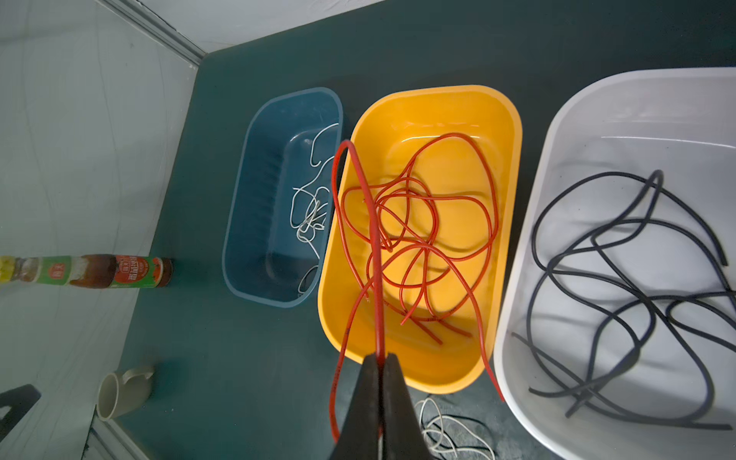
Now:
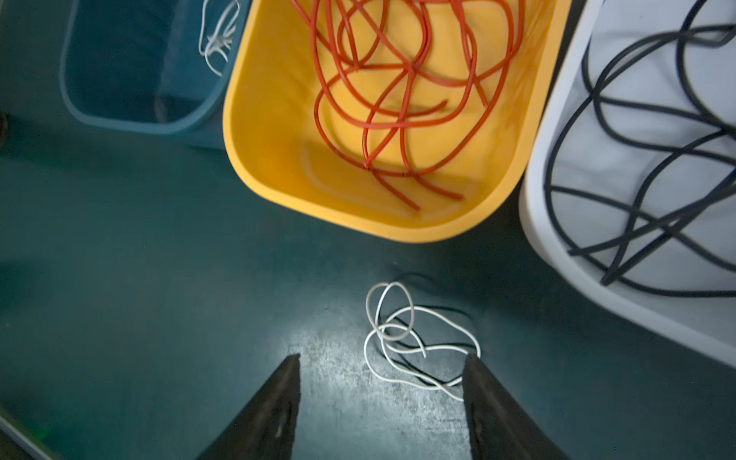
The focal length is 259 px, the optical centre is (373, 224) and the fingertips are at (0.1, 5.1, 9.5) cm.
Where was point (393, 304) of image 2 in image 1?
[430, 413]
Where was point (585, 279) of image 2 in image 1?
[533, 428]
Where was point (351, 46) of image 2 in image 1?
[385, 237]
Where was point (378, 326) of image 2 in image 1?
[422, 430]
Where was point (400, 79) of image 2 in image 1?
[420, 253]
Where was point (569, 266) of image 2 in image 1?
[523, 418]
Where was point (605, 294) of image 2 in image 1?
[545, 438]
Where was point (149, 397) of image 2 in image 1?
out of view
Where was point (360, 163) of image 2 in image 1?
[400, 312]
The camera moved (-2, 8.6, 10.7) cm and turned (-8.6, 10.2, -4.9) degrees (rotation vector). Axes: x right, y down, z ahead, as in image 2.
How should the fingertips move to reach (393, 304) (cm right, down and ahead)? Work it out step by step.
In image 1: (430, 413)
Lens distortion: small, but non-square pixels can throw off triangulation
Estimated depth: about 18.4 cm
Right of the camera: about 1.4 cm
Down from the camera: about 5.3 cm
From the fingertips = (right, down, depth) - fingertips = (1.4, 5.3, 18.4) - (0.1, 5.1, 9.5) = (1.3, 0.2, 8.9) cm
Between the fingers? no
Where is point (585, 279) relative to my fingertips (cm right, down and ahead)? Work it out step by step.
In image 1: (533, 428)
Lens distortion: small
Corrected for the turn = (533, 428) rotated by (8.6, -10.2, 4.9) degrees = (451, 368)
Shift in x = 451 - 585 = -134 px
Pixels from centre = 451 - 373 = 78 px
Depth = (focal length * move right - pixels from centre * move ahead) / shift = (259 * (-2) - 78 * 10.7) / (-134) = (-518 - 834.6) / (-134) = -1352.6 / (-134) = 10.1 cm
Right of the camera = (x - centre x) * depth / focal length = (585 - 373) * 10.1 / 259 = 8.3 cm
Down from the camera = (y - centre y) * depth / focal length = (279 - 224) * 10.1 / 259 = 2.1 cm
From the fingertips = (right, down, depth) - fingertips = (8.3, 2.1, 10.1) - (0.1, 5.1, 9.5) = (8.2, -3.0, 0.6) cm
Between the fingers? no
